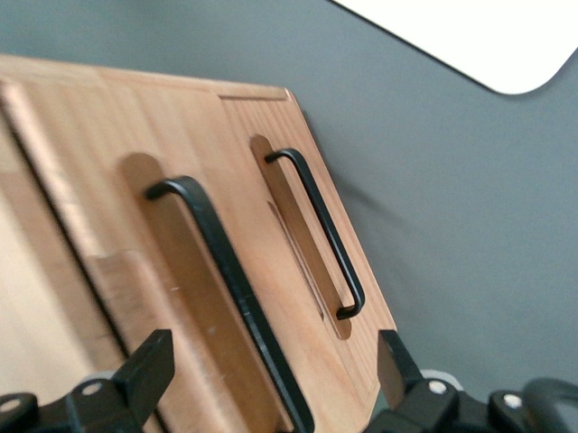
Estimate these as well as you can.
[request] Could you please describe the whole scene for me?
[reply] A light wooden piece resembling a cabinet, fitted with two curved black handles, stands at a tilt against a plain grey-blue background. Black gripper parts with silver-coloured screws reach in along the bottom edge, and a bright white shape with a rounded corner fills the upper right.
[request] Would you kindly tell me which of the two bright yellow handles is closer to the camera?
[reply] The two handles are actually black rather than yellow, and the one on the left appears closer to the camera.
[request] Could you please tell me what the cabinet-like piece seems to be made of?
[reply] It seems to be made of light-coloured wood with a visible grain.
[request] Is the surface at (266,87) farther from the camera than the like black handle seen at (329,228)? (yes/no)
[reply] yes
